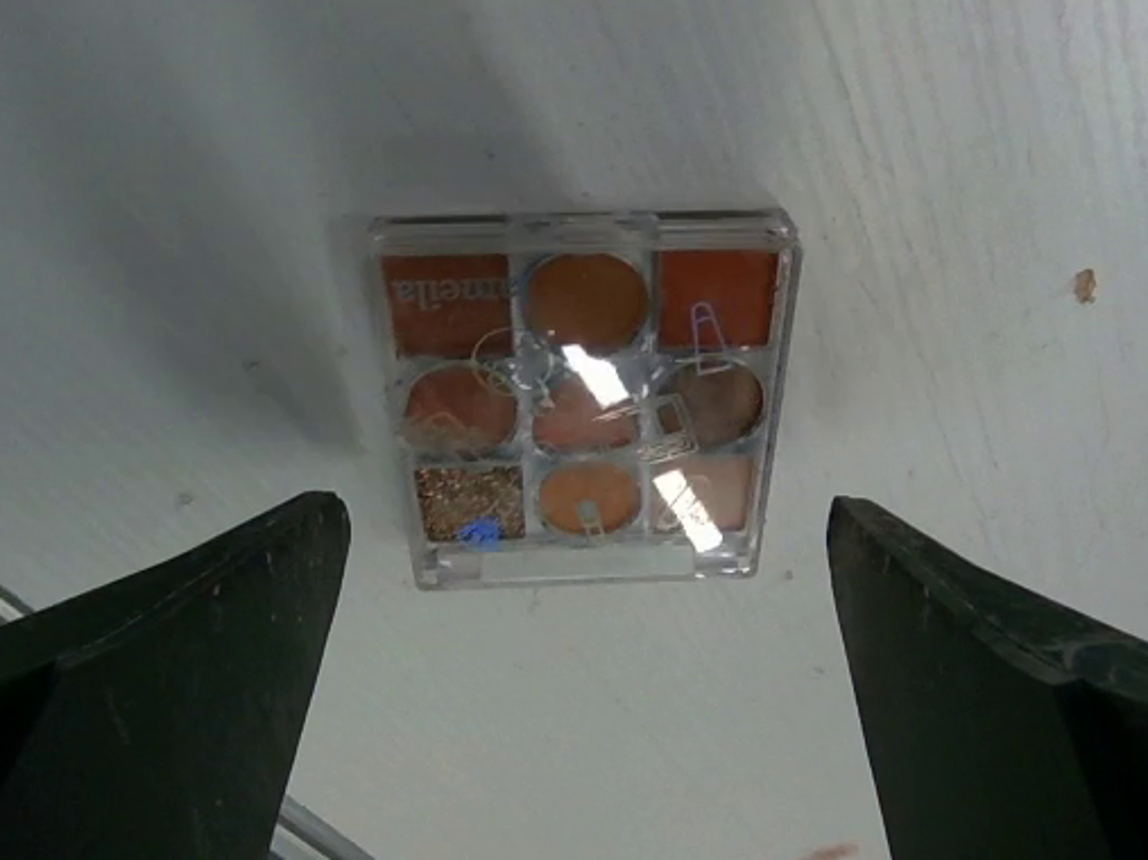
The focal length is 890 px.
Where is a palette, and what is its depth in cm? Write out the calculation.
Location: (589, 363)
Opposite edges: (390, 404), (779, 391)
Span in pixels = √((779 − 390)² + (404 − 391)²) = 389 px
True span ≈ 6.6 cm
Depth = focal length × true span ÷ span in pixels = 890 × 6.6 ÷ 389 = 15.1 cm
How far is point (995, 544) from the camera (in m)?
0.186
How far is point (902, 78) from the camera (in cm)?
12.7
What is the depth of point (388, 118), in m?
0.125
